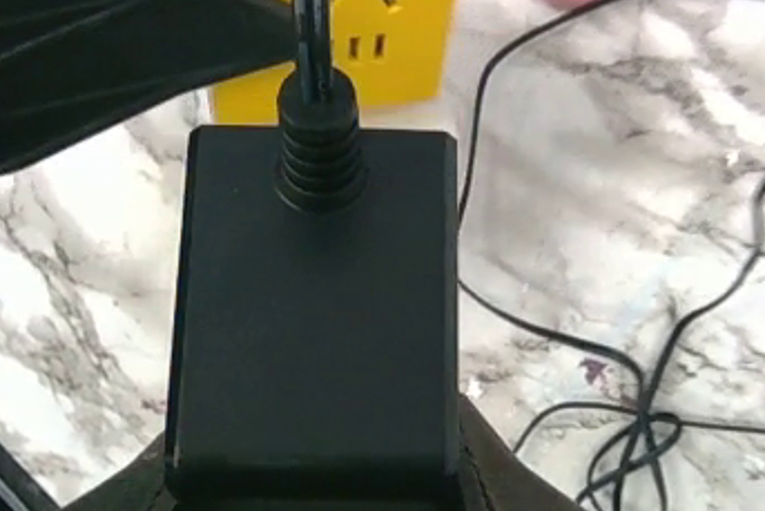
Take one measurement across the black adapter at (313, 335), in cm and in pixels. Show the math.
Physical size ≈ 3.0 cm
Edges: (175, 335), (456, 335)
Size in pixels = 456 − 175 = 281 px
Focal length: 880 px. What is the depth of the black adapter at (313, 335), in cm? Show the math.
Distance = focal length × physical size ÷ size in pixels = 880 × 3.0 ÷ 281 = 9.4 cm
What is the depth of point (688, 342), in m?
0.303
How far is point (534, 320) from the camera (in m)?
0.325
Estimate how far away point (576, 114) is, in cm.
31.9
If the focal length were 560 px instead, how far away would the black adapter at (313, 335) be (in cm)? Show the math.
Distance = focal length × physical size ÷ size in pixels = 560 × 3.0 ÷ 281 = 6.0 cm
